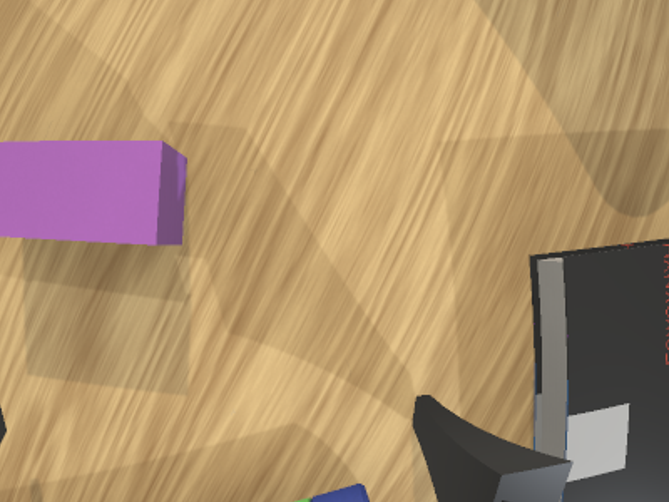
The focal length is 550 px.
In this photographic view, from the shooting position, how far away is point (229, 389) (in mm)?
142

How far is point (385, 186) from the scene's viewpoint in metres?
0.14

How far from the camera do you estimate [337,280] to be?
0.470 ft

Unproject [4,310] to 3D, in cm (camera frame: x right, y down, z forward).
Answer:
(-9.5, 1.8, 13.9)

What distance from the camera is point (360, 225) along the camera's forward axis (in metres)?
0.14

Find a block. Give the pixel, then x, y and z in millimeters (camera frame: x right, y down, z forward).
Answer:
(82, 191), at (-57, -14, 115)

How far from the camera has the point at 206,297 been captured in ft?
0.47

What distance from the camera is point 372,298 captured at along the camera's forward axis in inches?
5.66

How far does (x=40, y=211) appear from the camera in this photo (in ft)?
0.38

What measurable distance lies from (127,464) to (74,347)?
0.122ft

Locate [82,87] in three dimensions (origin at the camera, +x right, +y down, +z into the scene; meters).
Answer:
(-0.070, -0.047, 0.140)

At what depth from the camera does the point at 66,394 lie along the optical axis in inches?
5.52
